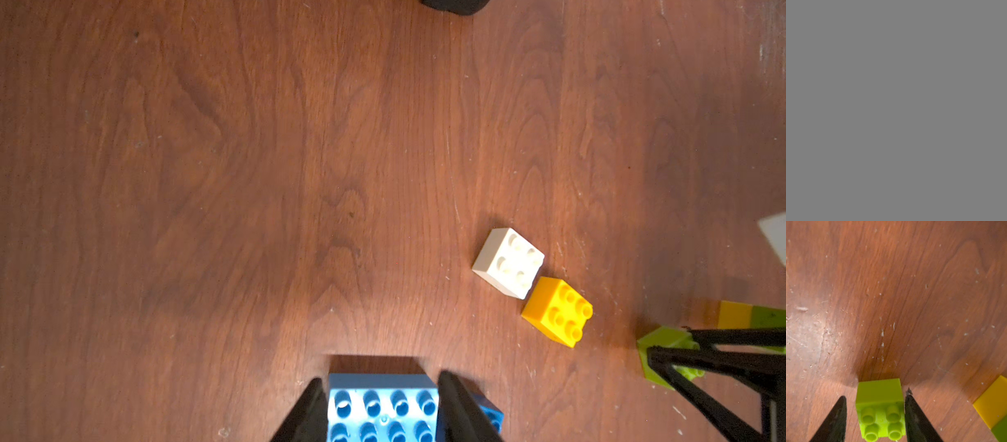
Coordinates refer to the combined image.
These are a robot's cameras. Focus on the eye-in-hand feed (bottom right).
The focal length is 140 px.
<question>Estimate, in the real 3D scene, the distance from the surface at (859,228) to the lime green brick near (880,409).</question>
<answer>98 mm</answer>
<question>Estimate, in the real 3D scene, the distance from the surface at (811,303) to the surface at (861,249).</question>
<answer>42 mm</answer>
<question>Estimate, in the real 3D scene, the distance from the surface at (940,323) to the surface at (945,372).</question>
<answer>37 mm</answer>
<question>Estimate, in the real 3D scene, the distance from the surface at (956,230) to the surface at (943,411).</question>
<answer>121 mm</answer>
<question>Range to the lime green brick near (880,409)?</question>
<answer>88 mm</answer>
